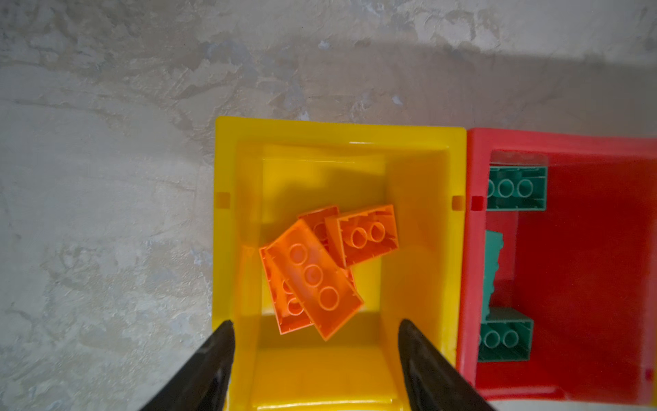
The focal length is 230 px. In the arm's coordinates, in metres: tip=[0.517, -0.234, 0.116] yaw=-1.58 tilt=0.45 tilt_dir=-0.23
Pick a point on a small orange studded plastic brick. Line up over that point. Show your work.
Small orange studded plastic brick: pixel (329, 298)
Spot straight below the gripper: (304, 282)
Gap right in the image ≈ 0.015 m
Gap up in the image ≈ -0.009 m
Image right, in the arm's axes = (cos(yaw), sin(yaw)) = (cos(-1.58), sin(-1.58)) = (-0.009, -1.000)
Image up, in the arm's axes = (-sin(yaw), cos(yaw)) = (1.000, -0.009)
Move = gap right × image right + gap up × image up = 0.015 × (-0.009, -1.000) + (-0.009) × (1.000, -0.009) = (-0.009, -0.015) m
Target = tip + move = (0.517, -0.234) + (-0.009, -0.015) = (0.508, -0.249) m
Distance to move = √((-0.009)² + (-0.015)²) = 0.017 m
Lined up before moving (within 0.02 m)? 0.017 < 0.02, so yes
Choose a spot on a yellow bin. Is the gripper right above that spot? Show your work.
Yellow bin: pixel (288, 167)
Spot straight below the gripper: (304, 282)
Gap right in the image ≈ -0.010 m
Gap up in the image ≈ 0.072 m
Image right, in the arm's axes = (cos(yaw), sin(yaw)) = (cos(-1.58), sin(-1.58)) = (-0.009, -1.000)
Image up, in the arm's axes = (-sin(yaw), cos(yaw)) = (1.000, -0.009)
Move = gap right × image right + gap up × image up = -0.010 × (-0.009, -1.000) + 0.072 × (1.000, -0.009) = (0.072, 0.009) m
Target = tip + move = (0.517, -0.234) + (0.072, 0.009) = (0.589, -0.225) m
Distance to move = √(0.072² + 0.009²) = 0.073 m
Lined up (within 0.02 m)? 0.073 ≥ 0.02, so no
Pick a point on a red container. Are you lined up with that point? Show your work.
Red container: pixel (576, 276)
Spot straight below the gripper: (304, 282)
Gap right in the image ≈ 0.184 m
Gap up in the image ≈ 0.001 m
Image right, in the arm's axes = (cos(yaw), sin(yaw)) = (cos(-1.58), sin(-1.58)) = (-0.009, -1.000)
Image up, in the arm's axes = (-sin(yaw), cos(yaw)) = (1.000, -0.009)
Move = gap right × image right + gap up × image up = 0.184 × (-0.009, -1.000) + 0.001 × (1.000, -0.009) = (-0.001, -0.184) m
Target = tip + move = (0.517, -0.234) + (-0.001, -0.184) = (0.516, -0.418) m
Distance to move = √((-0.001)² + (-0.184)²) = 0.184 m
Lined up (within 0.02 m)? 0.184 ≥ 0.02, so no
